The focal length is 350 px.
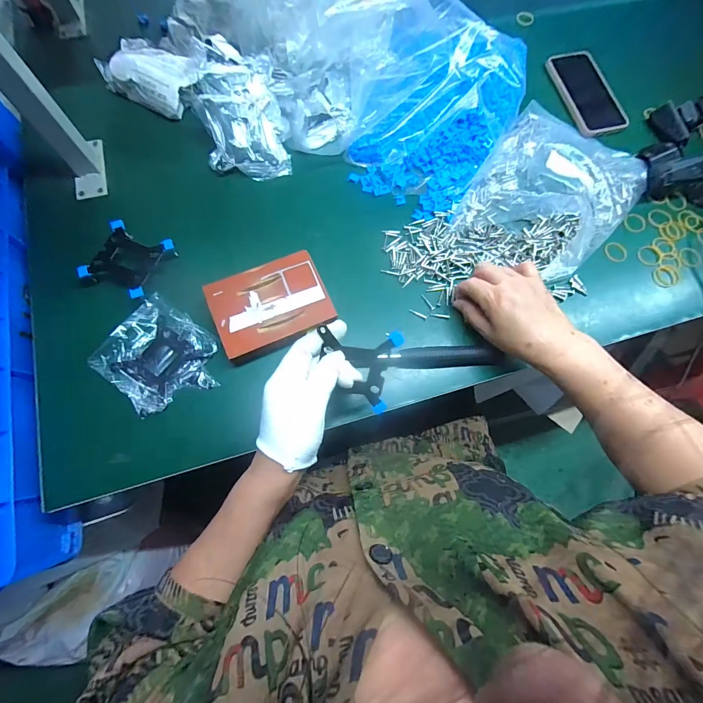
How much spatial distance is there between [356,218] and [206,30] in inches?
16.72

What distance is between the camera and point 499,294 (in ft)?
1.248

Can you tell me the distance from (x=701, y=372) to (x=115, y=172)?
1679mm

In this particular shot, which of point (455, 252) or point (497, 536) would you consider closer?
point (497, 536)

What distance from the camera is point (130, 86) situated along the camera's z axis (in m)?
0.505

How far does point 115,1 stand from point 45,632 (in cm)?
112.8

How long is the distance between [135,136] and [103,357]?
0.345 metres

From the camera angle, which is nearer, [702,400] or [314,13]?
[314,13]

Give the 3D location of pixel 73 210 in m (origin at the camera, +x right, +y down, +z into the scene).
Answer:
(-0.375, -0.190, 0.468)

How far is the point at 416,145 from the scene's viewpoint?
519 mm

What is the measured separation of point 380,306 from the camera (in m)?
0.452

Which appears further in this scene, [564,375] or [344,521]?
[564,375]

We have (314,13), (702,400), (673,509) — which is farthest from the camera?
(702,400)

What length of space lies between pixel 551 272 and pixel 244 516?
1.565 feet

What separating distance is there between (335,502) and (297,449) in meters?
0.064

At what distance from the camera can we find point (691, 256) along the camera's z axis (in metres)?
0.495

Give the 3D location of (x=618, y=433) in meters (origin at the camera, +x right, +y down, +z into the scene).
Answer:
(0.271, 0.084, 0.352)

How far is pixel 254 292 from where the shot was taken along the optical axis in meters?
0.424

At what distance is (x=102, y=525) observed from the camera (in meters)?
0.695

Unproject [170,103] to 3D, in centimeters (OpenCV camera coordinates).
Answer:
(-26.3, -36.0, 50.3)

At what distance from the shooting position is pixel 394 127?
0.502 m

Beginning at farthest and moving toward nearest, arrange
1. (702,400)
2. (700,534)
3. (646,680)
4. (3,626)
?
(702,400), (3,626), (700,534), (646,680)

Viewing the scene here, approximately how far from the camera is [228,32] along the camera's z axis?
0.562 meters
